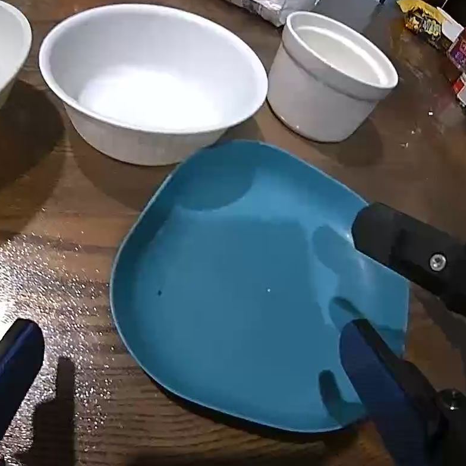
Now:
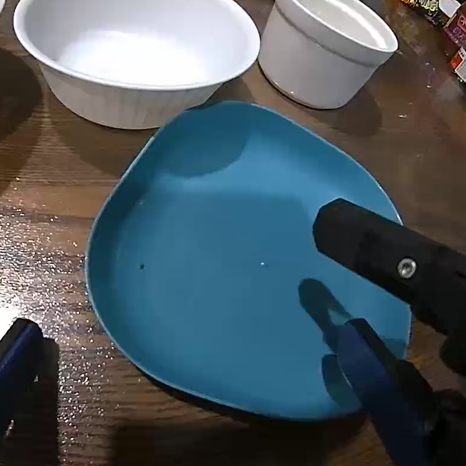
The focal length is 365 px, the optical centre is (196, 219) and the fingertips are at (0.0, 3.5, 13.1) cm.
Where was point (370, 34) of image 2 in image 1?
[372, 69]
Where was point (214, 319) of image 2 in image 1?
[227, 340]
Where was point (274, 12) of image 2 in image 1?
[281, 50]
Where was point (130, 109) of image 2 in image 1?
[149, 148]
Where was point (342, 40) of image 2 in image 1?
[344, 78]
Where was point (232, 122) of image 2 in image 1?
[243, 158]
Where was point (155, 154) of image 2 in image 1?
[173, 189]
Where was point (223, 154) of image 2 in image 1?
[236, 188]
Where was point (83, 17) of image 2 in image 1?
[103, 57]
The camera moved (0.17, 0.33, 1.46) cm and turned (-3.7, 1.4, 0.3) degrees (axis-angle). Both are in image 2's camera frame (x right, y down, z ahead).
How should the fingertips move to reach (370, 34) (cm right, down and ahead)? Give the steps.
Match in image 1: (372, 69)
Lens distortion: too large to triangulate
Depth by eye ≈ 20.6 cm
Right of the camera ≈ 11.9 cm
Down from the camera ≈ -12.7 cm
Offset = (right, down, depth) - fingertips = (11.9, -12.7, 20.6) - (0.0, 3.5, 13.1) = (11.9, -16.2, 7.5) cm
Between the fingers? no
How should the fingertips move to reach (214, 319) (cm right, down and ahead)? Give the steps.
Match in image 1: (227, 340)
Lens distortion: small
Corrected for the turn = (227, 340) rotated by (3.7, -1.4, -0.3) degrees = (218, 314)
Shift in y = 314 - 319 = -5 px, too small to triangulate
Depth by eye ≈ 13.7 cm
Right of the camera = (x - centre x) · depth / focal length = (214 - 196) · 13.7 / 365 = 0.7 cm
Down from the camera = (y - centre y) · depth / focal length = (319 - 219) · 13.7 / 365 = 3.8 cm
Offset = (right, down, depth) - fingertips = (0.7, 3.8, 13.7) - (0.0, 3.5, 13.1) = (0.7, 0.3, 0.6) cm
Between the fingers? maybe
